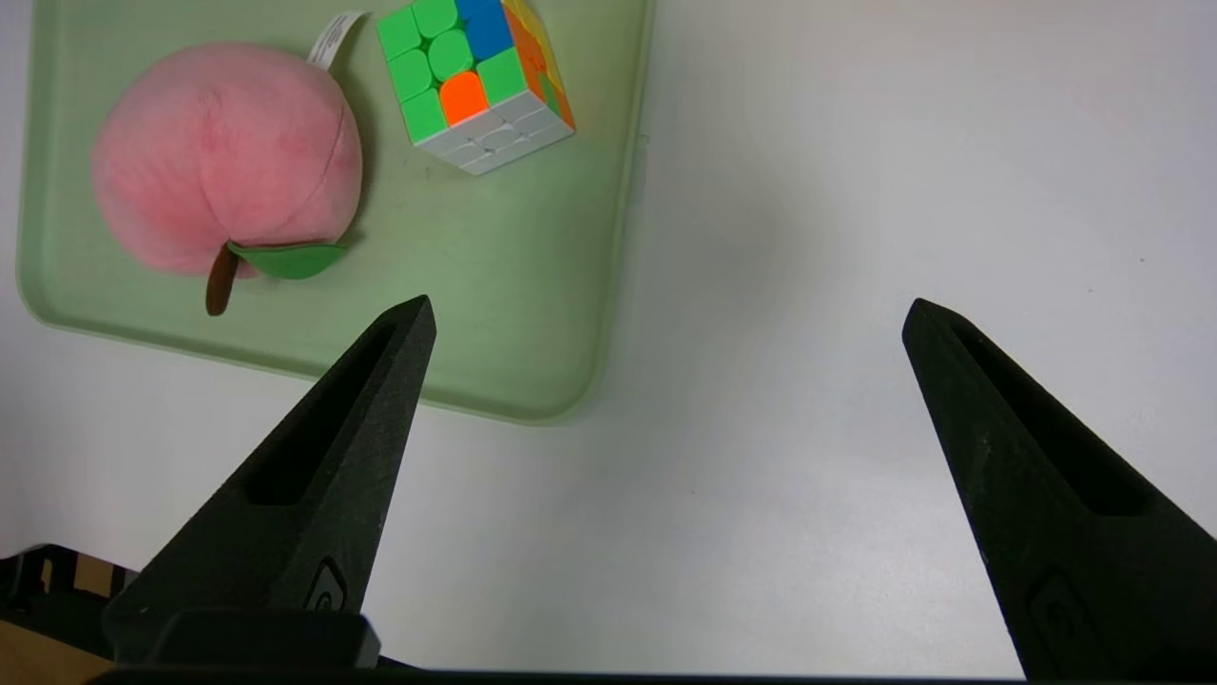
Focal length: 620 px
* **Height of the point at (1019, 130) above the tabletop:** 0 mm
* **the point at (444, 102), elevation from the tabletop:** 59 mm
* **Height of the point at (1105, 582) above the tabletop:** 202 mm
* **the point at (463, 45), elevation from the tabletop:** 60 mm
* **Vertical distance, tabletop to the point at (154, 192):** 84 mm
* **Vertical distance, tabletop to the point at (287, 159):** 64 mm
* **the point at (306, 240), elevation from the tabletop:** 39 mm
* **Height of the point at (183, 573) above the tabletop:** 231 mm
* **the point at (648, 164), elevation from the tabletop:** 0 mm
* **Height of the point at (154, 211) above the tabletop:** 80 mm
